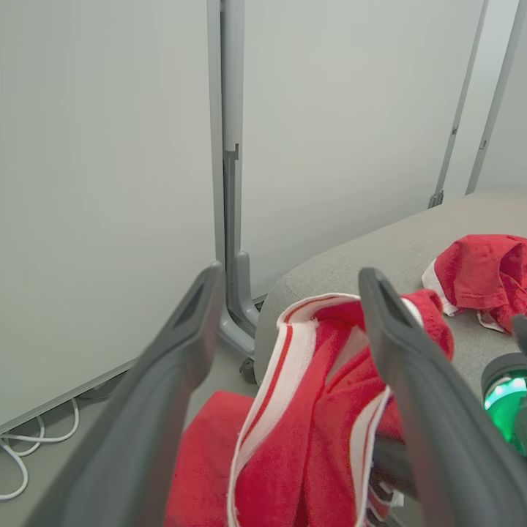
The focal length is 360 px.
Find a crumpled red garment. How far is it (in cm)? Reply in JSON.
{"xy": [494, 274], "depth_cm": 43.9}
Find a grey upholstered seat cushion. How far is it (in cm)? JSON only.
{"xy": [377, 245], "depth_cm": 69.8}
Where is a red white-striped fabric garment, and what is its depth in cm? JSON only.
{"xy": [304, 439], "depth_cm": 14.7}
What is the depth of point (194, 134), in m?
0.680
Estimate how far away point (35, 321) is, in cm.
59.1
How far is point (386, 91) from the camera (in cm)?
105.9
